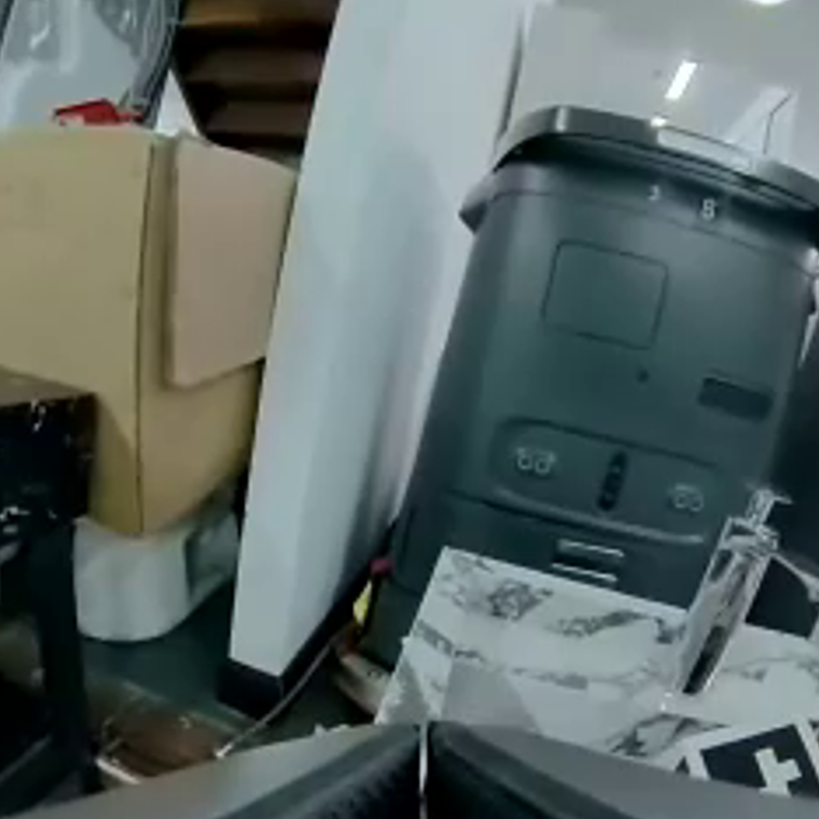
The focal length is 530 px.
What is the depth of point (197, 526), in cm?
111.7
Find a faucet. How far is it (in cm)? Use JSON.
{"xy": [736, 593], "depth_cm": 36.7}
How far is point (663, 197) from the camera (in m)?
0.663
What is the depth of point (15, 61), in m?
0.817
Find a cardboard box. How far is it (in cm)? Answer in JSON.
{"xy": [92, 299], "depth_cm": 51.6}
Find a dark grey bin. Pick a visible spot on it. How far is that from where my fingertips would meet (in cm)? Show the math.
Where the fingertips would meet: at (458, 707), depth ≈ 11.0 cm
Dark grey bin: at (652, 404), depth ≈ 72.4 cm
Forward = object depth − fingertip depth = 72.4 − 11.0 = 61.4 cm
Right of the fingertips ≈ 32.4 cm
Down from the fingertips ≈ -14.1 cm
Distance = √(forward² + right² + down²) = √(61.4² + 32.4² + (-14.1)²) = 70.8 cm
